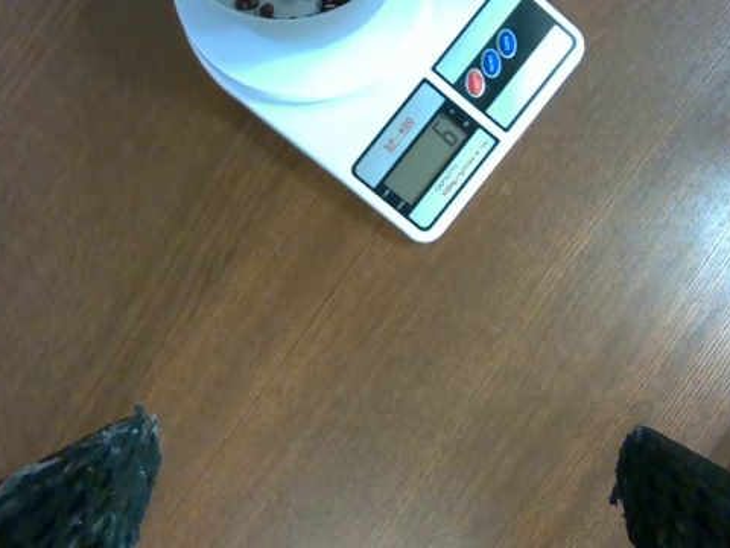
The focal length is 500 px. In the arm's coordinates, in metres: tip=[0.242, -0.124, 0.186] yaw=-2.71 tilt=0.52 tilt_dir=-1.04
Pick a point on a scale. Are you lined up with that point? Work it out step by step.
Scale: at (403, 93)
Going straight down, the gripper lands at: (413, 353)
Offset right in the picture: about -0.006 m
Offset up in the picture: about 0.146 m
Picture right, in the arm's axes = (cos(yaw), sin(yaw)) = (cos(-2.71), sin(-2.71)) = (-0.908, -0.418)
Picture up, in the arm's axes = (-sin(yaw), cos(yaw)) = (0.418, -0.908)
Move = offset right * picture right + offset up * picture up = -0.006 * (-0.908, -0.418) + 0.146 * (0.418, -0.908) = (0.066, -0.130) m
Target = tip + move = (0.242, -0.124) + (0.066, -0.130) = (0.308, -0.254) m
Length of the move = sqrt(0.066^2 + (-0.130)^2) = 0.146 m
Lined up (within 0.02 m)? 0.146 >= 0.02, so no
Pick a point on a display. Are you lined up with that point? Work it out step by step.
Display: at (441, 139)
Going straight down, the gripper lands at: (413, 353)
Offset right in the picture: about 0.016 m
Offset up in the picture: about 0.121 m
Picture right, in the arm's axes = (cos(yaw), sin(yaw)) = (cos(-2.71), sin(-2.71)) = (-0.908, -0.418)
Picture up, in the arm's axes = (-sin(yaw), cos(yaw)) = (0.418, -0.908)
Move = offset right * picture right + offset up * picture up = 0.016 * (-0.908, -0.418) + 0.121 * (0.418, -0.908) = (0.036, -0.117) m
Target = tip + move = (0.242, -0.124) + (0.036, -0.117) = (0.278, -0.241) m
Length of the move = sqrt(0.036^2 + (-0.117)^2) = 0.122 m
Lined up (within 0.02 m)? 0.122 >= 0.02, so no
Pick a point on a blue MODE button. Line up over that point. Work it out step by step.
Blue MODE button: at (505, 38)
Going straight down, the gripper lands at: (413, 353)
Offset right in the picture: about 0.052 m
Offset up in the picture: about 0.179 m
Picture right, in the arm's axes = (cos(yaw), sin(yaw)) = (cos(-2.71), sin(-2.71)) = (-0.908, -0.418)
Picture up, in the arm's axes = (-sin(yaw), cos(yaw)) = (0.418, -0.908)
Move = offset right * picture right + offset up * picture up = 0.052 * (-0.908, -0.418) + 0.179 * (0.418, -0.908) = (0.028, -0.184) m
Target = tip + move = (0.242, -0.124) + (0.028, -0.184) = (0.270, -0.308) m
Length of the move = sqrt(0.028^2 + (-0.184)^2) = 0.186 m
Already lined up (within 0.02 m)? 0.186 >= 0.02, so no
